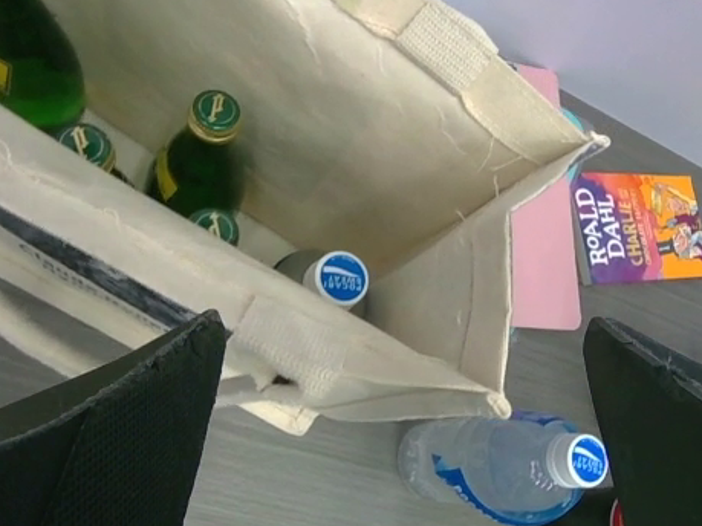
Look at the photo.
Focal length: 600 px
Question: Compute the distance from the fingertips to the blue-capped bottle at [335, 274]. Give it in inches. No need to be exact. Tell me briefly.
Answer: 7 in.

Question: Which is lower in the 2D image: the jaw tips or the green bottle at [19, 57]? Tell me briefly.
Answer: In the 2D image, the jaw tips appear lower than the green bottle at [19, 57].

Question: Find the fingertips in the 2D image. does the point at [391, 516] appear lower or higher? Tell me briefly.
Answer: In the 2D image, the point at [391, 516] appears lower than the fingertips.

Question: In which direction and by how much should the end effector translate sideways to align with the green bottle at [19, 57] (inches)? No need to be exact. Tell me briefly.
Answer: For the green bottle at [19, 57]: 9 in to the left.

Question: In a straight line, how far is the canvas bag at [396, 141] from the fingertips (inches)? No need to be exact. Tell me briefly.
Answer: Roughly 7 in.

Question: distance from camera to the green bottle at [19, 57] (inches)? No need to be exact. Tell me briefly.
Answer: Roughly 14 in.

